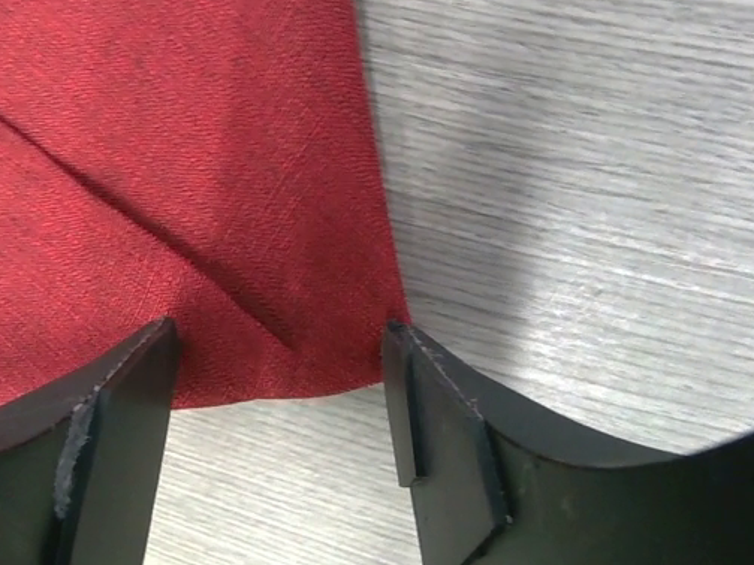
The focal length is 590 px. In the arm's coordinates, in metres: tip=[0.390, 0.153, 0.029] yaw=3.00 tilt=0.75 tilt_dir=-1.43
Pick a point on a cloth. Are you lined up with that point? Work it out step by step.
Cloth: at (92, 121)
Where the gripper would land if lowered vertically: (290, 331)
Gap right in the picture ≈ -0.055 m
Gap up in the picture ≈ 0.056 m
Picture right, in the arm's axes = (cos(yaw), sin(yaw)) = (cos(3.00), sin(3.00)) = (-0.990, 0.141)
Picture up, in the arm's axes = (-sin(yaw), cos(yaw)) = (-0.141, -0.990)
Move = gap right * picture right + gap up * picture up = -0.055 * (-0.990, 0.141) + 0.056 * (-0.141, -0.990) = (0.047, -0.063) m
Target = tip + move = (0.390, 0.153) + (0.047, -0.063) = (0.437, 0.090) m
Length of the move = sqrt(0.047^2 + (-0.063)^2) = 0.079 m
Lined up (within 0.02 m)? 0.079 >= 0.02, so no
